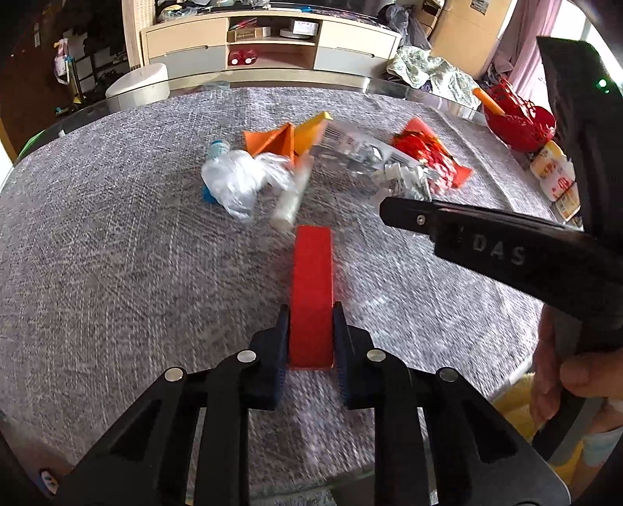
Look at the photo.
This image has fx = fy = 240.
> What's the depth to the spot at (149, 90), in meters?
Approximately 0.268m.
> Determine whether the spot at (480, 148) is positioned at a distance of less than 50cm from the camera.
Yes
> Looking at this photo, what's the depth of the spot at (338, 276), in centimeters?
Roughly 14.6cm.
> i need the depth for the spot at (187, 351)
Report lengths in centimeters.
It's roughly 10.8cm from the lens.
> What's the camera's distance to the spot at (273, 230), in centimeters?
Somewhere near 15.5cm.
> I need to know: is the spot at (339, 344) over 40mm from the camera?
Yes
